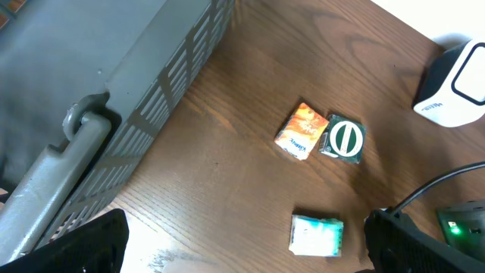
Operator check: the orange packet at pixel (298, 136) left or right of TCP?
right
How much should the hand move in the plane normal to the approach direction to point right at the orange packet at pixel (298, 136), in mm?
right 82mm, down 89mm
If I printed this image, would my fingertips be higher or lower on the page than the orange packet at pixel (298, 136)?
lower
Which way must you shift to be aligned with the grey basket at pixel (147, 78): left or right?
left
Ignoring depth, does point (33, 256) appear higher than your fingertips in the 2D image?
no
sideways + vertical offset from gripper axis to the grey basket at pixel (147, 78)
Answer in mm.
left 69mm, up 33mm
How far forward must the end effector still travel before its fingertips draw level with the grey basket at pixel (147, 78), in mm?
105mm
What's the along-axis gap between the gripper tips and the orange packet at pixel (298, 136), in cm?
26.2cm
